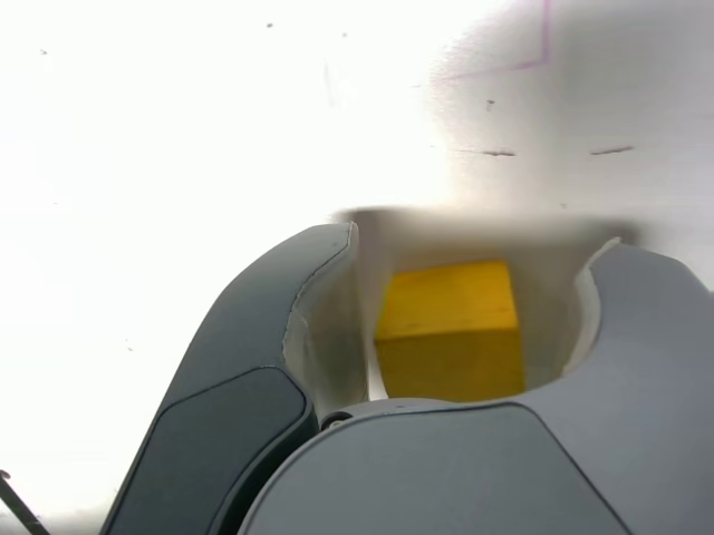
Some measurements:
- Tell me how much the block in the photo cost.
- I can't tell what the block cost from a photo.
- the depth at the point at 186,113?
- Around 0.146 m.
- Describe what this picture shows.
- A grey gripper is positioned around a yellow block over a bright white surface with a few dark scuffs and a faint pink line.
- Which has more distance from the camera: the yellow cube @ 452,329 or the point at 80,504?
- The point at 80,504.
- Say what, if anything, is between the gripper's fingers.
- A yellow block is between the gripper's fingers.
